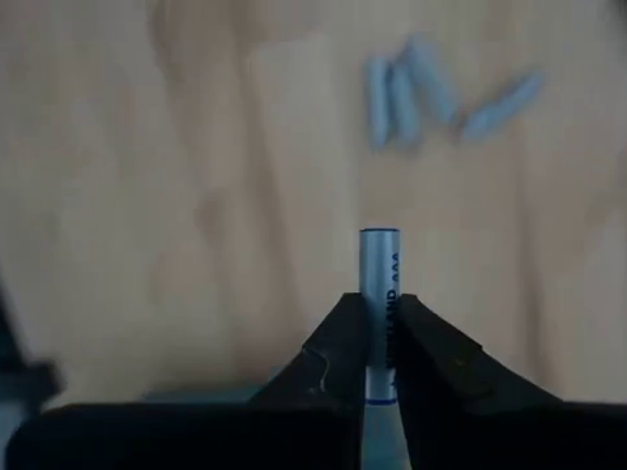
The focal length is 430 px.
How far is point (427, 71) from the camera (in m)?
0.216
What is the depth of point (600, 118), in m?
0.210
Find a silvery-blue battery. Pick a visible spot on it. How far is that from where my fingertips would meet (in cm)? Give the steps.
Where the fingertips would meet: pixel (377, 310), depth ≈ 10.9 cm
Silvery-blue battery: pixel (378, 239), depth ≈ 10.4 cm
Forward = object depth - fingertip depth = 10.4 - 10.9 = -0.5 cm
Right of the fingertips ≈ 0.0 cm
Down from the fingertips ≈ -1.8 cm
Distance = sqrt(forward^2 + right^2 + down^2) = sqrt((-0.5)^2 + 0.0^2 + (-1.8)^2) = 1.9 cm
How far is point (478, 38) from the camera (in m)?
0.210
